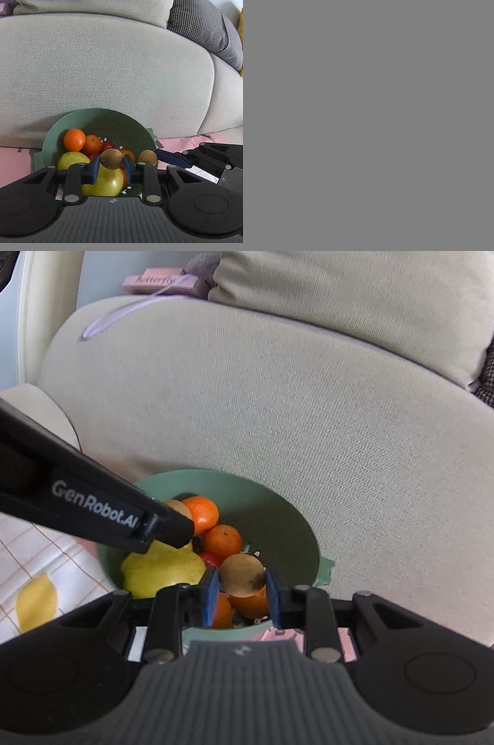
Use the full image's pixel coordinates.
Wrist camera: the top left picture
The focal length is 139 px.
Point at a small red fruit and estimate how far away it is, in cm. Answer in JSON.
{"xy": [108, 145], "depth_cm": 30.1}
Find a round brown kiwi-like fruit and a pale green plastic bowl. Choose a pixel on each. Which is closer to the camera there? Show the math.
Round brown kiwi-like fruit: pixel (111, 159), depth ≈ 13.9 cm
Pale green plastic bowl: pixel (104, 119), depth ≈ 30.0 cm
Compare the depths: 13.9 < 30.0
Closer: round brown kiwi-like fruit
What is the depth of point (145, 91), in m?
0.31
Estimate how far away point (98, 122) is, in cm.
30.2
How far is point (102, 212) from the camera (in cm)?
5.1
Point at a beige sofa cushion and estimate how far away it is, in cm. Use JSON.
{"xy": [93, 65], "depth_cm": 25.2}
